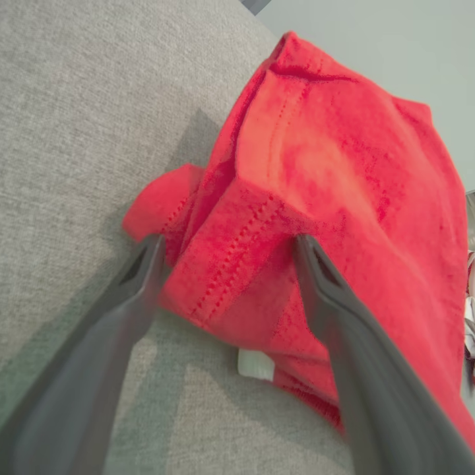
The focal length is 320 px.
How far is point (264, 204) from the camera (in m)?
0.107
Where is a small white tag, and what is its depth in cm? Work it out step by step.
Location: (254, 363)
Opposite edges: (237, 362), (274, 368)
Size in the image = √((274 - 237)² + (368 - 362)²) = 37 px
Physical size ≈ 1.5 cm
Depth = focal length · physical size / size in the image = 320 · 1.5 / 37 = 13.0 cm
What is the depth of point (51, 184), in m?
0.103
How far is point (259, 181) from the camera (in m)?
0.107
